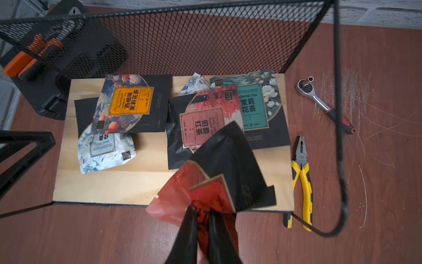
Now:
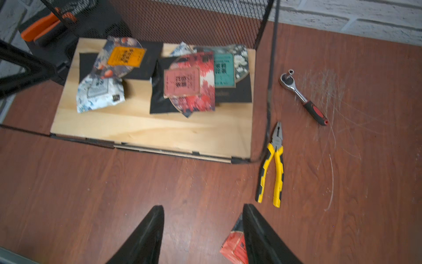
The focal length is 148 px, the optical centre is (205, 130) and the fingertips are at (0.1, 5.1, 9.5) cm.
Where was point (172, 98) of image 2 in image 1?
[193, 149]
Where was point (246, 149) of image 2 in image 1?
[290, 202]
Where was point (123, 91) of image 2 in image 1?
[133, 143]
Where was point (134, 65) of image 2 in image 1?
[143, 112]
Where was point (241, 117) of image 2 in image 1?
[278, 160]
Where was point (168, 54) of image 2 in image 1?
[180, 90]
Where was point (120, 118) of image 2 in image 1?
[134, 175]
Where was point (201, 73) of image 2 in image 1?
[225, 115]
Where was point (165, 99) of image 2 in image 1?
[185, 150]
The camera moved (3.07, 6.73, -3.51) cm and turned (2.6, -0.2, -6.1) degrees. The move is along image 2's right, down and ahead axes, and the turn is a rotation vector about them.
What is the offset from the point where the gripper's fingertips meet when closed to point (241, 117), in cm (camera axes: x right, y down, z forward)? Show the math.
In image 1: (278, 160)
Lens distortion: small
Corrected for the turn = (278, 160) rotated by (-2.6, 0.2, 6.1) degrees = (275, 175)
Disparity in y = 175 - 117 = 58 px
Pixels from centre = 175 - 130 = 45 px
Depth = (focal length * move down - pixels from centre * move ahead) / disparity = (148 * 6.73 - 45 * (-3.51)) / 58 = (996.04 - (-157.95)) / 58 = 1153.99 / 58 = 19.9 cm
Right of the camera ≈ 4.9 cm
Down from the camera ≈ -1.6 cm
Offset = (right, down, depth) - fingertips = (4.9, -1.6, 19.9) - (0.1, 5.1, 9.5) = (4.8, -6.7, 10.4) cm
Between the fingers? no
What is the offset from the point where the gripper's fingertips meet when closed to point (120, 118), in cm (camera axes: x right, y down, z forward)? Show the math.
In image 1: (134, 175)
Lens distortion: small
Corrected for the turn = (134, 175) rotated by (-2.6, 0.2, 6.1) degrees = (129, 174)
Disparity in y = 174 - 118 = 56 px
Pixels from centre = 174 - 130 = 44 px
Depth = (focal length * move down - pixels from centre * move ahead) / disparity = (148 * 6.73 - 44 * (-3.51)) / 56 = (996.04 - (-154.44)) / 56 = 1150.48 / 56 = 20.5 cm
Right of the camera = (x - centre x) * depth / focal length = (120 - 205) * 20.5 / 148 = -11.8 cm
Down from the camera = (y - centre y) * depth / focal length = (118 - 130) * 20.5 / 148 = -1.7 cm
Offset = (right, down, depth) - fingertips = (-11.8, -1.7, 20.5) - (0.1, 5.1, 9.5) = (-11.9, -6.8, 11.0) cm
Between the fingers? no
